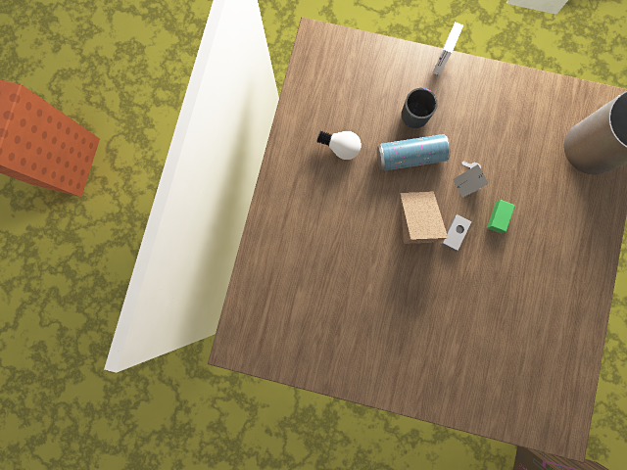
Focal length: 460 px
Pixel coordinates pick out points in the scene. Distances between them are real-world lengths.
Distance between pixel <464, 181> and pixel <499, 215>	0.093 m
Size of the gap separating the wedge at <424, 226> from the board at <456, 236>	0.006 m
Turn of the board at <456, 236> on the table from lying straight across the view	63 degrees
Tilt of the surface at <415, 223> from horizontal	37 degrees
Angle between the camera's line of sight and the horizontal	83 degrees
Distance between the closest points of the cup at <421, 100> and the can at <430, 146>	0.029 m
